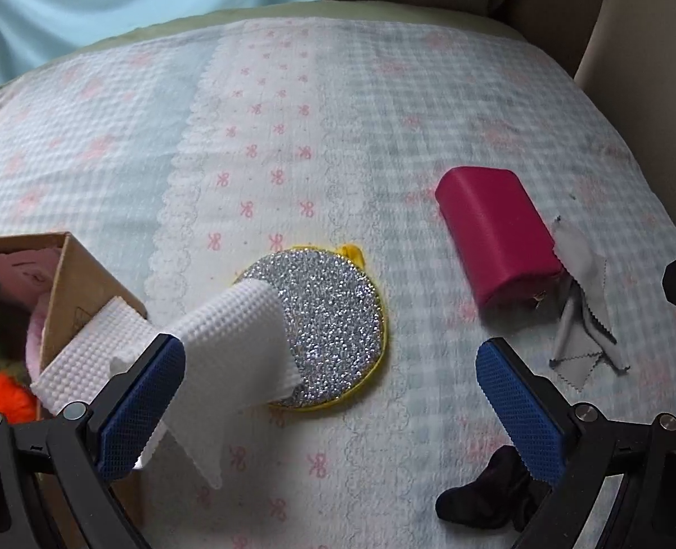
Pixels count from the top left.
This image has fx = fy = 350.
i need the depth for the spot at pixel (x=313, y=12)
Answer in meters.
0.439 m
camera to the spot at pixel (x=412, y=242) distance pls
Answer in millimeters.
254 mm
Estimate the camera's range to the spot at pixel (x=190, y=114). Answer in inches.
12.6 in
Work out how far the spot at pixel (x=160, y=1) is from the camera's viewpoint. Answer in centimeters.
57.5 cm
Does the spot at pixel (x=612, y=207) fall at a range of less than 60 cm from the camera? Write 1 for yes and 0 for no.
1
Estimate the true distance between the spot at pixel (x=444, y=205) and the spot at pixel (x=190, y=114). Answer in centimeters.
27.6 cm
